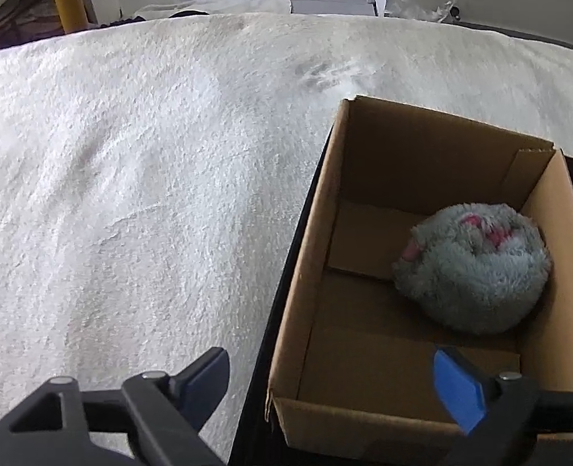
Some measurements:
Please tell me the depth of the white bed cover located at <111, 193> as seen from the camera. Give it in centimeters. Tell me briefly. About 33.8 cm from the camera.
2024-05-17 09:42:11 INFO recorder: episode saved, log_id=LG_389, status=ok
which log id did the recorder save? The recorder saved log id LG_389.
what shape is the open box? rectangular, open at the top
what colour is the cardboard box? The cardboard box is brown.
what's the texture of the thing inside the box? soft and fluffy
